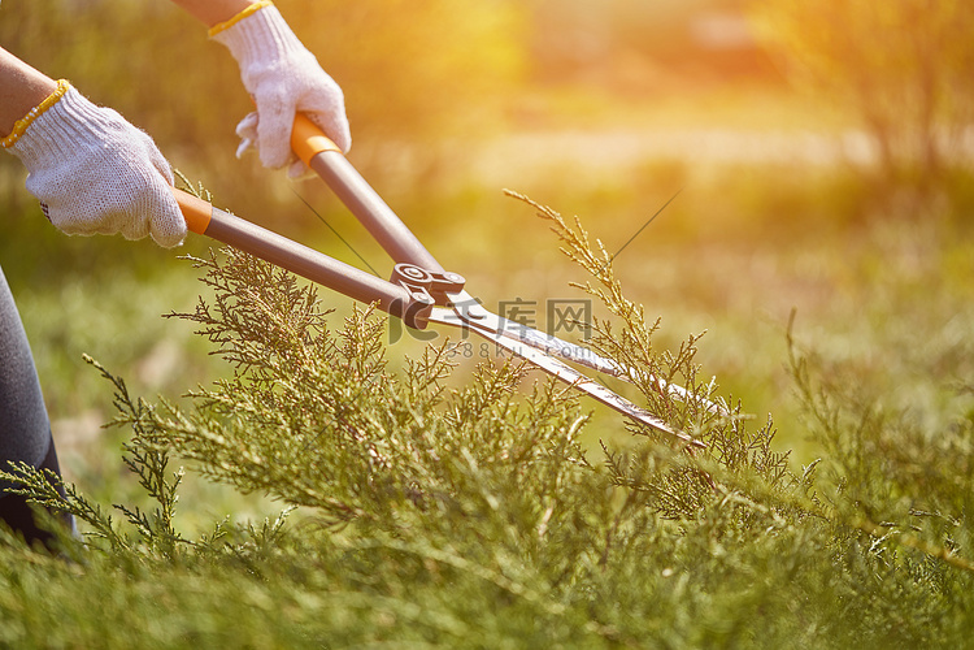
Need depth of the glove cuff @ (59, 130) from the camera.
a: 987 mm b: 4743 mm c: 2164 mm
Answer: a
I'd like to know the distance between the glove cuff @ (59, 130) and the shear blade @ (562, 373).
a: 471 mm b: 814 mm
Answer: a
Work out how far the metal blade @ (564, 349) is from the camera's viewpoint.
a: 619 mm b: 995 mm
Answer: b
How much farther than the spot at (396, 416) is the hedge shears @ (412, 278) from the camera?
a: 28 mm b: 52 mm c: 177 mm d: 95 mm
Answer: c
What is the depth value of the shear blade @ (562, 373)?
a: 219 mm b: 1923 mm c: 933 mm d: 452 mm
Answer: c
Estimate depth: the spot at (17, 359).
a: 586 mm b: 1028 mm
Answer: b
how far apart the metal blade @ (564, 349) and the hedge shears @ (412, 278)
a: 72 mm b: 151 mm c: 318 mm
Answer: b
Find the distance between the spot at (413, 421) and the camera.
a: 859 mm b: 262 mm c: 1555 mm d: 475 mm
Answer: a
